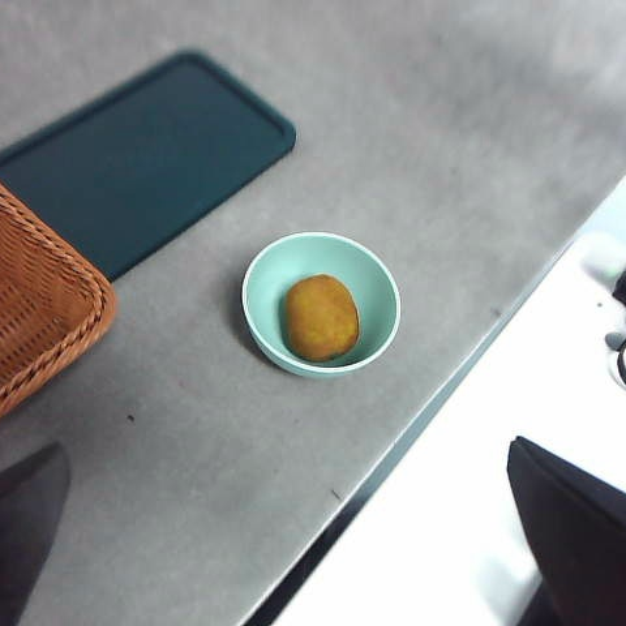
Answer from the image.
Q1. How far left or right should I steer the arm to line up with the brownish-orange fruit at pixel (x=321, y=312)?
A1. 0.8 in to the right, approximately.

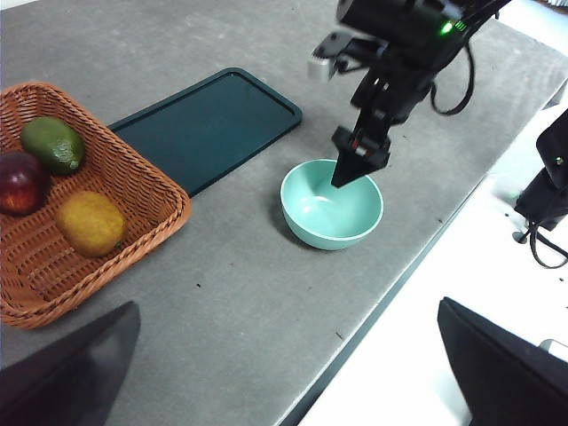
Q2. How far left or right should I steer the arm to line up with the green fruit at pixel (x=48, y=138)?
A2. 10.6 in to the left, approximately.

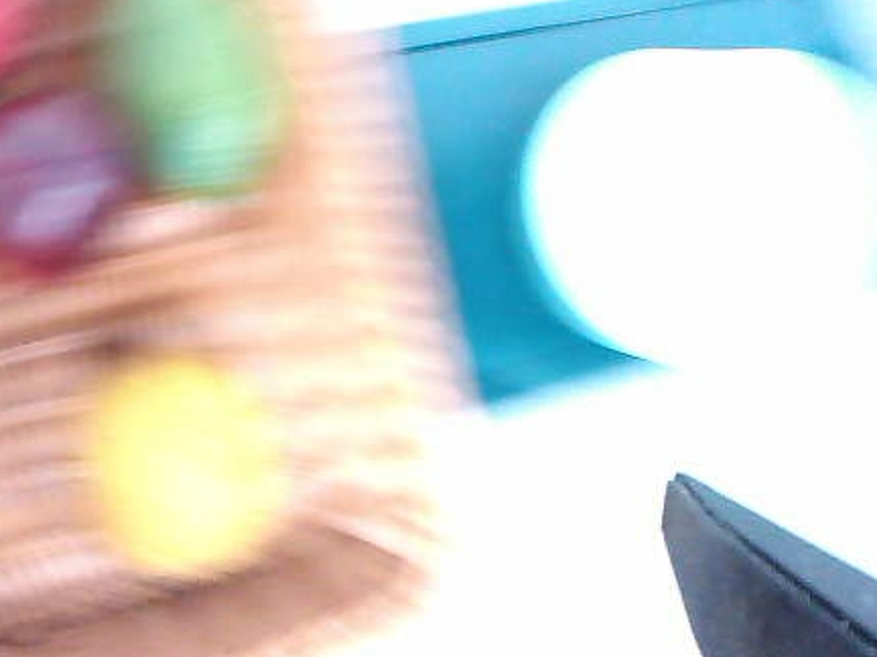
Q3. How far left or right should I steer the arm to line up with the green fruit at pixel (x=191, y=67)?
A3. 1.8 in to the left, approximately.

